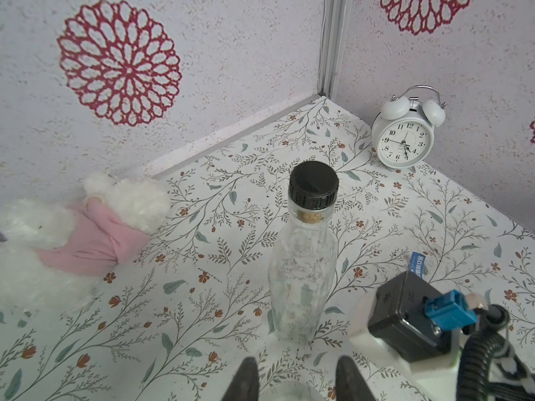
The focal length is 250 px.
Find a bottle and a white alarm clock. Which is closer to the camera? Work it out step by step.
Bottle: at (302, 264), depth ≈ 19.4 cm
White alarm clock: at (406, 120), depth ≈ 45.4 cm
Depths: 19.4 < 45.4
Closer: bottle
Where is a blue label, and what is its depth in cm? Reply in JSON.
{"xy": [419, 258], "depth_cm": 41.8}
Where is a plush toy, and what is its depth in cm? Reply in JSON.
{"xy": [64, 245], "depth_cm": 28.7}
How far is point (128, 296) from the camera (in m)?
0.37
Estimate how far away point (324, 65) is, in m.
0.67
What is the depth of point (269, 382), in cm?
31.8
